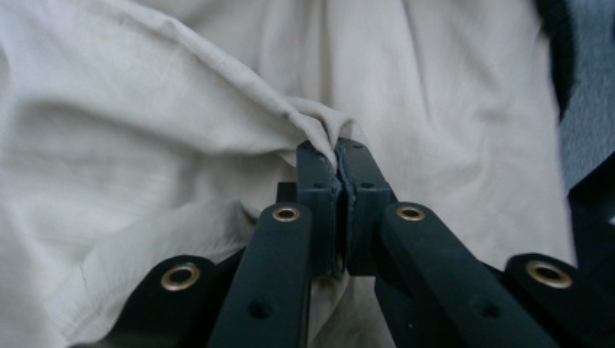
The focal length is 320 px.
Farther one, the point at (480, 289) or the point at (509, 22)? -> The point at (509, 22)
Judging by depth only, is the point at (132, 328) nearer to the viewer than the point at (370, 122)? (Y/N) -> Y
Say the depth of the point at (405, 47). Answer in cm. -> Roughly 13.9 cm
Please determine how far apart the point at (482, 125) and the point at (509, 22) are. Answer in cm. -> Roughly 5.3 cm
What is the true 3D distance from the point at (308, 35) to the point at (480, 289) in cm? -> Roughly 12.7 cm
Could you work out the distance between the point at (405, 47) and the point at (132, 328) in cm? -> Roughly 14.0 cm
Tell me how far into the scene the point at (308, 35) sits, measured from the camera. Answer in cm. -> Roughly 14.5 cm
